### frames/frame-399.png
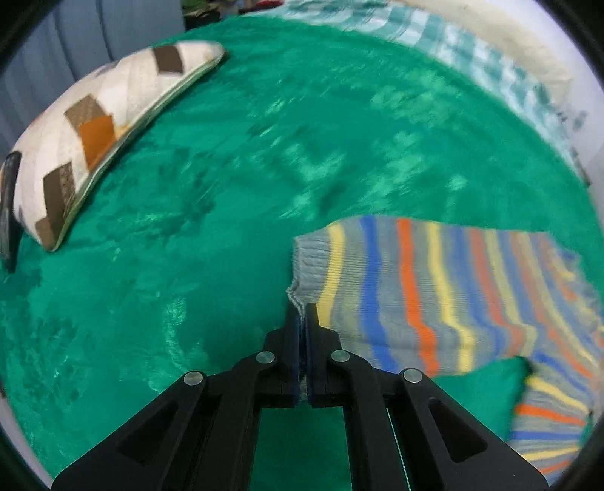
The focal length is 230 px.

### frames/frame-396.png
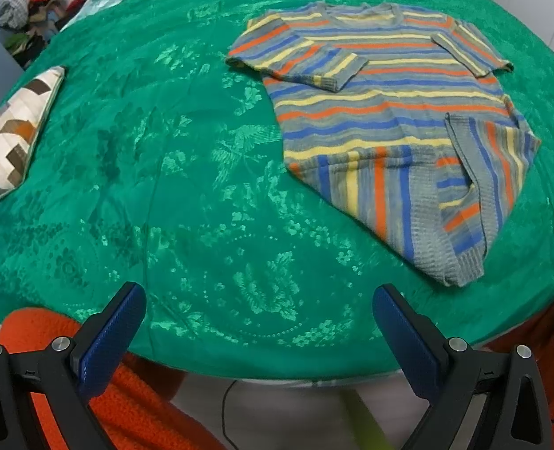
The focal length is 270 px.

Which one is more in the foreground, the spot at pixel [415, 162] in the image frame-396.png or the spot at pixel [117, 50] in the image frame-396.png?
The spot at pixel [415, 162] in the image frame-396.png, by the look of it.
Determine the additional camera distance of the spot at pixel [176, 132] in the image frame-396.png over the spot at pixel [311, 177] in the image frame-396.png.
0.054 m, approximately.
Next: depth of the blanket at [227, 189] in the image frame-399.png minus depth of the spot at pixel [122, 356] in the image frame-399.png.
Roughly 0.053 m.
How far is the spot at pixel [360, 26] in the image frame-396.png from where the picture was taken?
Approximately 0.351 m.
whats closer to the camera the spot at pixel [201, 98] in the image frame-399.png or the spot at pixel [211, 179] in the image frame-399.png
The spot at pixel [211, 179] in the image frame-399.png, I think.
